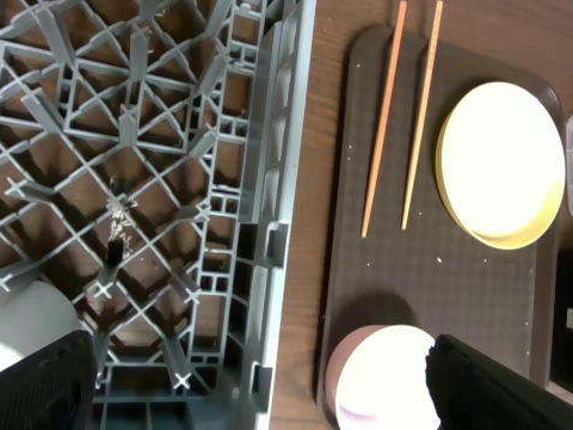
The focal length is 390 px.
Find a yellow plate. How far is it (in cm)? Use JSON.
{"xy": [500, 159], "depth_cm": 44.6}
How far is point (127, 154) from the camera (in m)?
0.314
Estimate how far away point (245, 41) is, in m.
0.344
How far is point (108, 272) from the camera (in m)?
0.300
